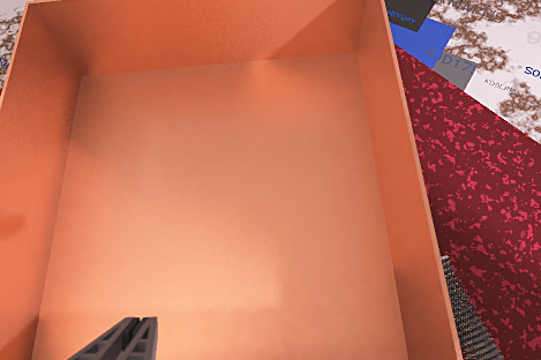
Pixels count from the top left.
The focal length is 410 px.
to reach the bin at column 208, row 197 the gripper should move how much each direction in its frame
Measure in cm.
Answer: 0.9 centimeters to the right / 3.7 centimeters up / 15.2 centimeters forward
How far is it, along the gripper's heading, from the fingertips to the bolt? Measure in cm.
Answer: 7.7 centimeters
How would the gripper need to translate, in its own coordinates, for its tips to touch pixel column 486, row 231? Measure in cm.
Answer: 20.1 centimeters to the right / 1.7 centimeters up / 12.6 centimeters forward
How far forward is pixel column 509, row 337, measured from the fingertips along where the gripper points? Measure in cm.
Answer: 9.8 centimeters
